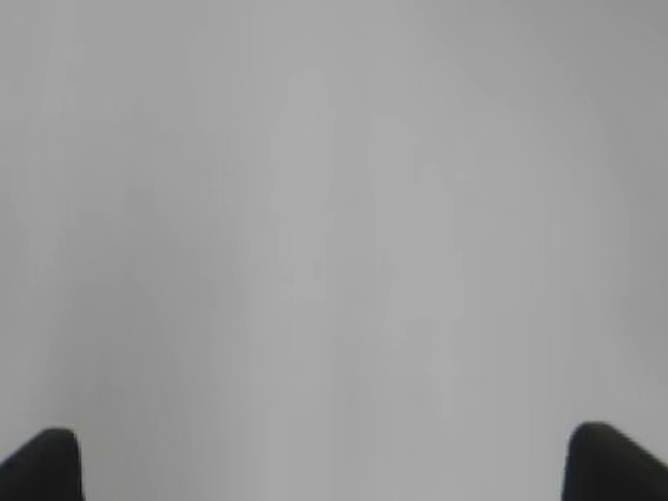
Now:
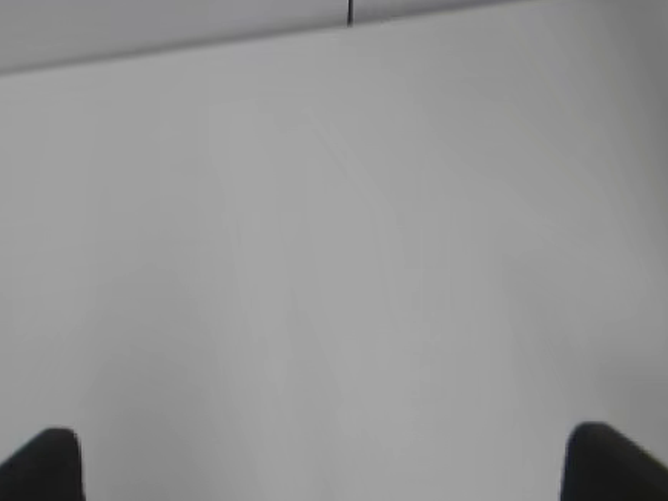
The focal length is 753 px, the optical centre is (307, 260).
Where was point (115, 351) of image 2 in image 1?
[75, 203]
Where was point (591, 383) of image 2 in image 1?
out of view
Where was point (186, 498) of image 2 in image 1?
[149, 411]
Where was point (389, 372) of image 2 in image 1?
[433, 288]
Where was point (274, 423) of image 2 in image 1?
[274, 331]
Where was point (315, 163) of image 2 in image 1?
out of view
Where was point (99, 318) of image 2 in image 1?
[57, 155]
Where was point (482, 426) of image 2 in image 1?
[544, 376]
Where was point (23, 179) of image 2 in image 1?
out of view
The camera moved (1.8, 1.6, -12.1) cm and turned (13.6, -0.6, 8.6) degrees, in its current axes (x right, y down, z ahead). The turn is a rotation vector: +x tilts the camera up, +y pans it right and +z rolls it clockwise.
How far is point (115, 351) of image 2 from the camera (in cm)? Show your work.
Match in image 1: (75, 203)
Lens distortion: small
Corrected for the turn = (75, 203) rotated by (-13.6, 0.6, -8.6) degrees = (88, 418)
Shift in y = 418 - 351 = 67 px
Pixels from centre = 418 - 260 = 158 px
Depth = (focal length * move down - pixels from centre * move ahead) / shift = (753 * 1.6 - 158 * (-12.1)) / 67 = (1204.8 - (-1911.8)) / 67 = 3116.6 / 67 = 46.5 cm
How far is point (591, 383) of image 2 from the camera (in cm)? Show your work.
Match in image 1: out of view, so can't triangulate
Depth by eye ~ 44.0 cm
